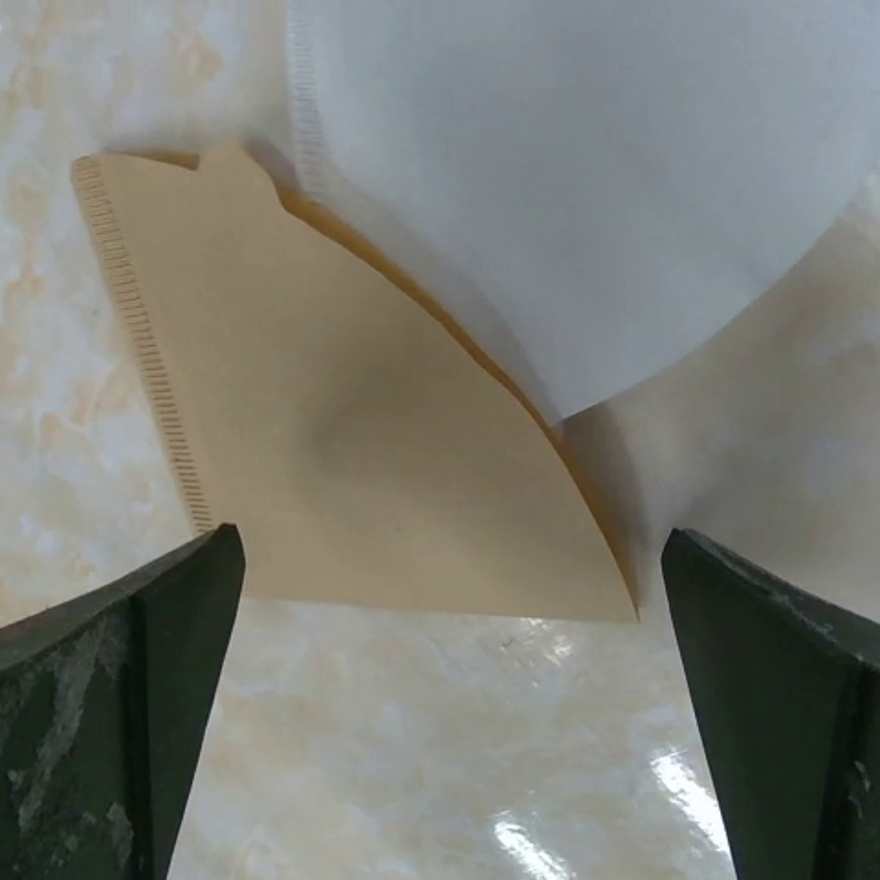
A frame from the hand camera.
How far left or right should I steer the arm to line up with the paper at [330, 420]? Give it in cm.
2.7 centimeters to the left
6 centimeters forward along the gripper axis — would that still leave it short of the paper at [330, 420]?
no
